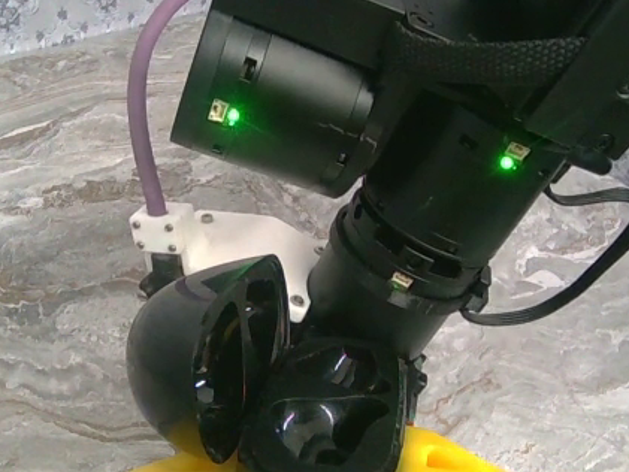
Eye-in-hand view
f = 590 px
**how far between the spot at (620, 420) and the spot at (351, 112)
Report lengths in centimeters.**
33

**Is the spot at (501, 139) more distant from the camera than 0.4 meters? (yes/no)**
No.

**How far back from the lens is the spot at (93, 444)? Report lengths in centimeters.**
30

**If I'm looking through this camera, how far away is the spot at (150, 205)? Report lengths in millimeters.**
223

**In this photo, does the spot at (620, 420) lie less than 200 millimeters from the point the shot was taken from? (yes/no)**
No.

